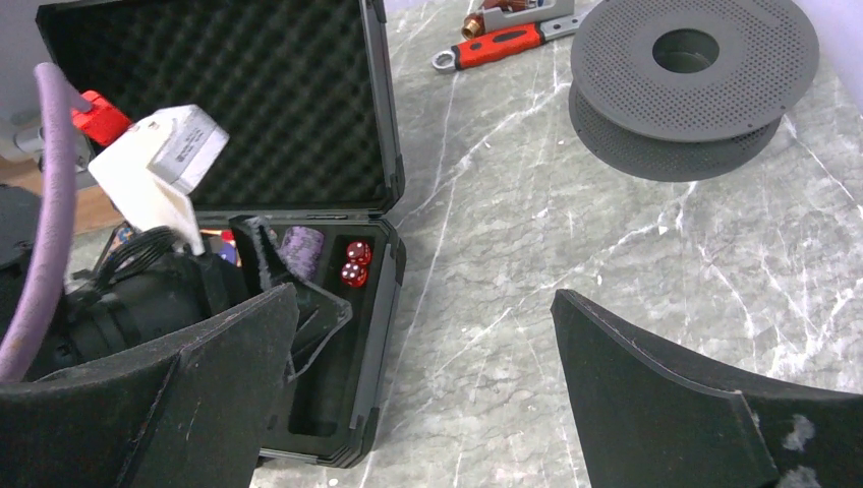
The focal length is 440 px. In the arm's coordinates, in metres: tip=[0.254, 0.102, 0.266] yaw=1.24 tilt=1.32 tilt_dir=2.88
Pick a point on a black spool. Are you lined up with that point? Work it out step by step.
Black spool: pixel (692, 81)
Going straight down, the gripper lands at: (512, 390)
Offset right in the image ≈ 0.182 m
Offset up in the image ≈ 0.243 m
Image right, in the arm's axes = (cos(yaw), sin(yaw)) = (cos(1.24), sin(1.24)) = (0.325, 0.946)
Image up, in the arm's axes = (-sin(yaw), cos(yaw)) = (-0.946, 0.325)
Move = offset right · image right + offset up · image up = 0.182 · (0.325, 0.946) + 0.243 · (-0.946, 0.325) = (-0.171, 0.251) m
Goal = tip + move = (0.254, 0.102) + (-0.171, 0.251) = (0.083, 0.353) m
Length of the move = √((-0.171)² + 0.251²) = 0.304 m
Lined up (within 0.02 m)? 0.304 ≥ 0.02, so no
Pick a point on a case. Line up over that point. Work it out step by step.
Case: pixel (379, 305)
Going straight down, the gripper lands at: (512, 390)
Offset right in the image ≈ -0.103 m
Offset up in the image ≈ 0.066 m
Image right, in the arm's axes = (cos(yaw), sin(yaw)) = (cos(1.24), sin(1.24)) = (0.325, 0.946)
Image up, in the arm's axes = (-sin(yaw), cos(yaw)) = (-0.946, 0.325)
Move = offset right · image right + offset up · image up = -0.103 · (0.325, 0.946) + 0.066 · (-0.946, 0.325) = (-0.096, -0.076) m
Goal = tip + move = (0.254, 0.102) + (-0.096, -0.076) = (0.158, 0.026) m
Length of the move = √((-0.096)² + (-0.076)²) = 0.122 m
Lined up already (within 0.02 m)? 0.122 ≥ 0.02, so no
